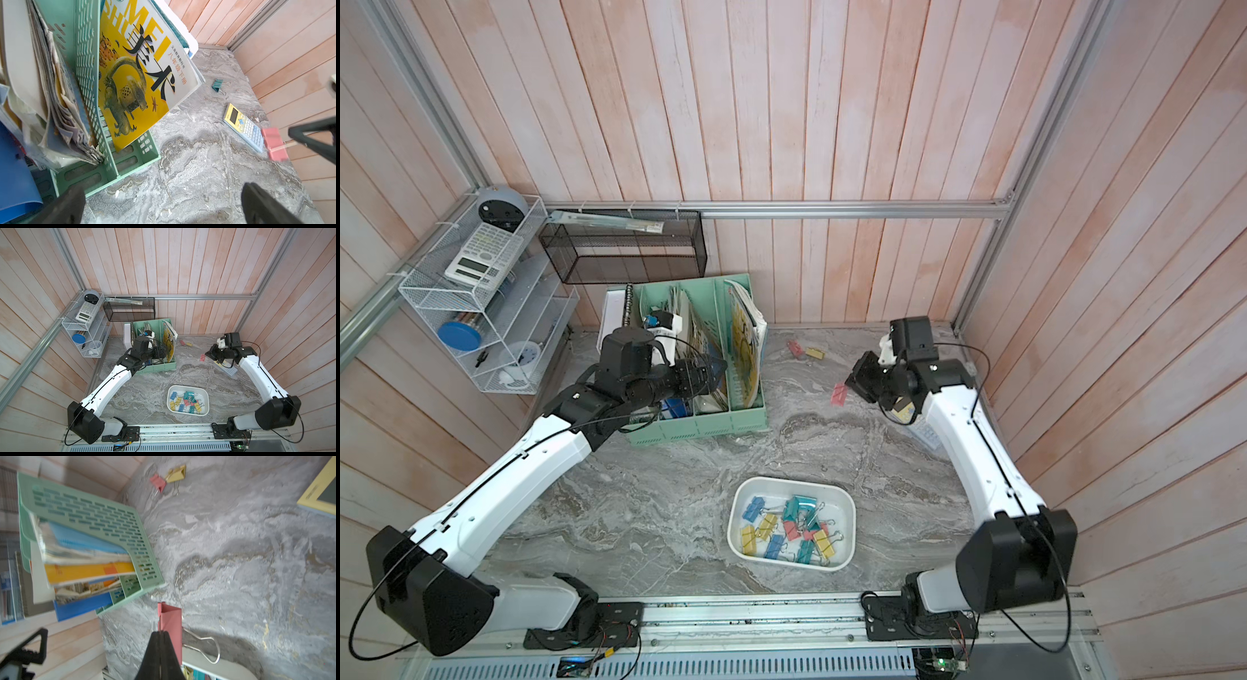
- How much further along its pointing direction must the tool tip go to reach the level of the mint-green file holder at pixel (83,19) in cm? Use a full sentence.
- Only counting the approach direction, the mint-green file holder at pixel (83,19) is forward of the fingertip plane by 20.7 centimeters.
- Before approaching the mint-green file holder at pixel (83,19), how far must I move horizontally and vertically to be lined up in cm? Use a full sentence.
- Lining up the fingers on the mint-green file holder at pixel (83,19) means moving them 11.7 centimeters to the left and 6.9 centimeters up.
